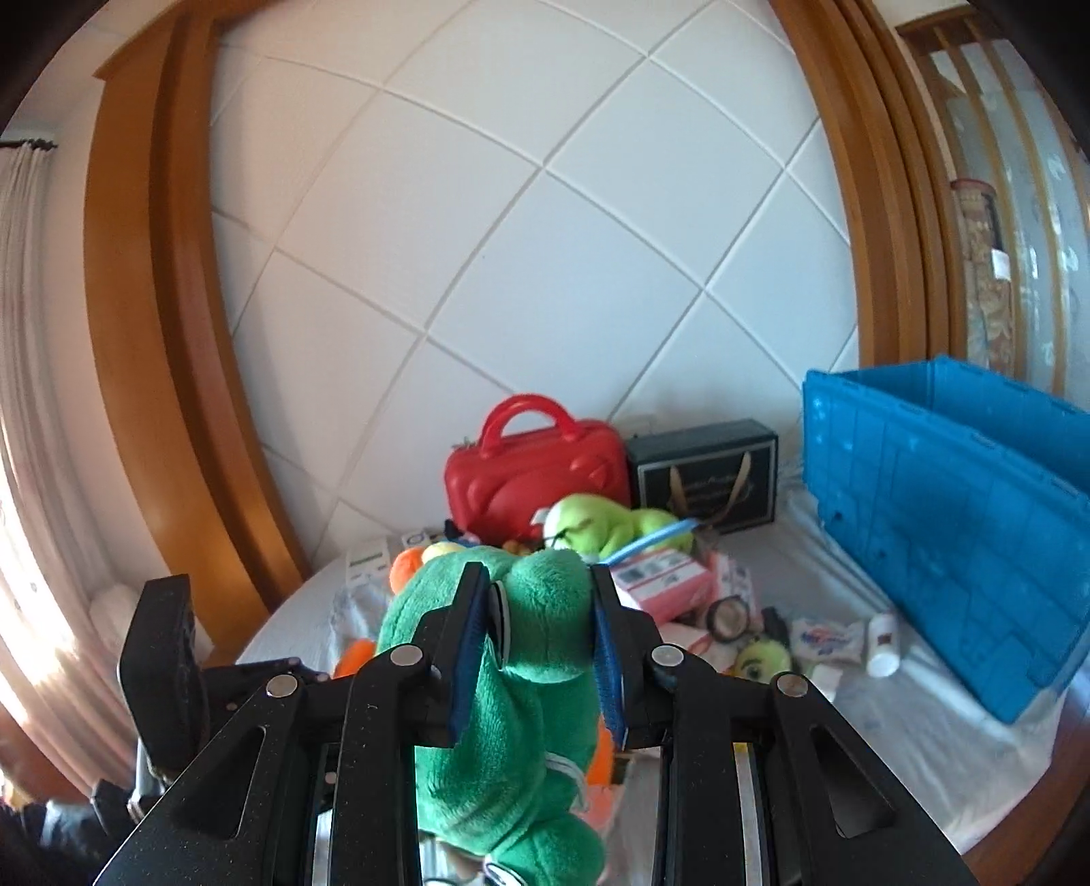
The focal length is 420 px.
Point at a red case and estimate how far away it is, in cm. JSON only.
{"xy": [501, 478], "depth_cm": 63.3}
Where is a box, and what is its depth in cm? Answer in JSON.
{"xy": [679, 471], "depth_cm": 66.2}
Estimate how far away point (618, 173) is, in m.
0.696
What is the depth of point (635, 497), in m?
0.686
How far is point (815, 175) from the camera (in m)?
0.683
